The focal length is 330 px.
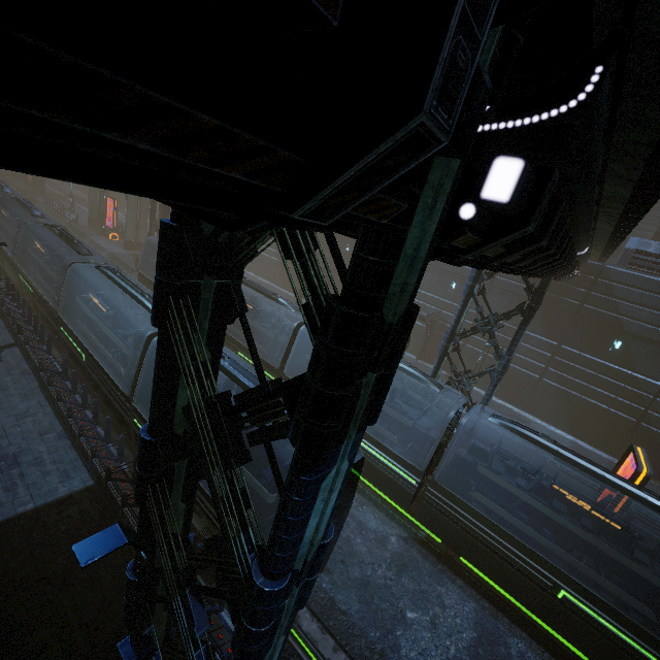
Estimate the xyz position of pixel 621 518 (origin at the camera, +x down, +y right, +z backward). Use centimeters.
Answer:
(630, 976, -1105)

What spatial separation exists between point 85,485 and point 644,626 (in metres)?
17.1

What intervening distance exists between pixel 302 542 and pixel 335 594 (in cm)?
989

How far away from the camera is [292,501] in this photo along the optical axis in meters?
3.04

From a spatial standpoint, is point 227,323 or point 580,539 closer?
point 227,323

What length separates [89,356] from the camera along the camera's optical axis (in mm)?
14477

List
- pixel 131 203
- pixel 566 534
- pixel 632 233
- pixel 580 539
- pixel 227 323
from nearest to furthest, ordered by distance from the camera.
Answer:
pixel 227 323 → pixel 580 539 → pixel 566 534 → pixel 632 233 → pixel 131 203

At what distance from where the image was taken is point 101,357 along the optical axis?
15242 millimetres

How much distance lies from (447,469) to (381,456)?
10.2 ft

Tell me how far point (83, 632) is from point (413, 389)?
2064 centimetres

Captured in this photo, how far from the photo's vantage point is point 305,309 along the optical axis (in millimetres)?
2670

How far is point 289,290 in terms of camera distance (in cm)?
4028

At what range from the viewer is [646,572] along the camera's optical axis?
9125mm

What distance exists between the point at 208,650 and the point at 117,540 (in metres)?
2.18

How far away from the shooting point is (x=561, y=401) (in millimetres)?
24547

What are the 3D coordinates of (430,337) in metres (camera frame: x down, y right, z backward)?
(0.69, 9.03, -29.64)

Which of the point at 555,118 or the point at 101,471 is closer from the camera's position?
the point at 555,118

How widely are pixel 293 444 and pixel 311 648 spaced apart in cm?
960

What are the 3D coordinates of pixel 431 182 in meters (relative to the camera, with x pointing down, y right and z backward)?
(-1.03, 0.71, -2.30)

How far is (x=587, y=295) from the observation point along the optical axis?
75.9ft

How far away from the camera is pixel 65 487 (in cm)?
1059

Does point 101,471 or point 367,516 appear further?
point 367,516

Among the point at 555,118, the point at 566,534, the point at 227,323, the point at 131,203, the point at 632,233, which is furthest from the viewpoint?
the point at 131,203
